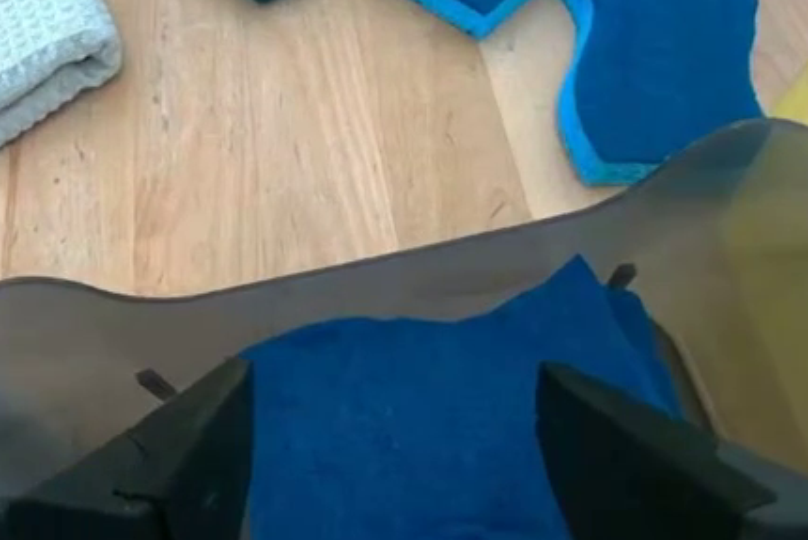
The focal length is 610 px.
how far should the hand go to the side and up or down to be in front of the grey tray at (792,221)
Answer: right 3.6 inches, then up 0.8 inches
Robot self-check: advance 0.7 inches in gripper direction; still short of the grey tray at (792,221)? Write 1 for yes and 0 for no.
Answer: 1
